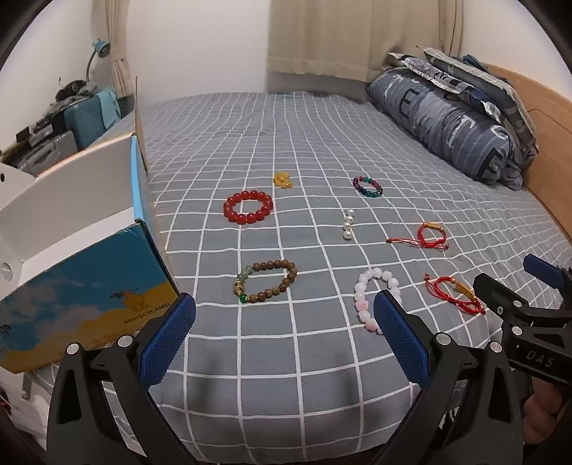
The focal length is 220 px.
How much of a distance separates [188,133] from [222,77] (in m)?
0.60

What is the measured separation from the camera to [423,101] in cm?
64.1

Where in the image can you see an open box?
(82, 286)

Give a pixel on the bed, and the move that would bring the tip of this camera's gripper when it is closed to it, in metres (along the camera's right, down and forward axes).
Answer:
[322,135], offset (0.124, -0.362, 0.536)

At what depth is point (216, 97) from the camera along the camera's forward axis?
3.140 ft

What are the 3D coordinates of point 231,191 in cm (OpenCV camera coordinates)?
(-8.8, -7.3, 35.6)

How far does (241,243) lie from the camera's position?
0.27 meters

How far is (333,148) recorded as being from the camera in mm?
574

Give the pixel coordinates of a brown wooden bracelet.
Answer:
(267,280)

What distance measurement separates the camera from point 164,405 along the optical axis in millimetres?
123

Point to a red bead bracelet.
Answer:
[248,206]

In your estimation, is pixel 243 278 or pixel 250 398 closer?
pixel 250 398

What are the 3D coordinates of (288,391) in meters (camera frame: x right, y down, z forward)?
(0.003, 0.124, 0.143)

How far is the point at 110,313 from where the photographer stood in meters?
0.14

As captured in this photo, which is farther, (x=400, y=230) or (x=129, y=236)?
(x=400, y=230)

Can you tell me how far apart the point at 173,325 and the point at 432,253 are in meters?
0.32

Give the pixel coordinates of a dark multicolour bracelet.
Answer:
(367, 187)

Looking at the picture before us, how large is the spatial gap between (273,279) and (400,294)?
0.470 feet

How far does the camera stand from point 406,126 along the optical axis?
2.667ft

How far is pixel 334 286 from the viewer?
22.2cm

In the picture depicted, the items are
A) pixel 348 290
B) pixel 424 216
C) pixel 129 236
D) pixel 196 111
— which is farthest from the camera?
pixel 196 111

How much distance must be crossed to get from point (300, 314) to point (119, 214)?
1.059ft
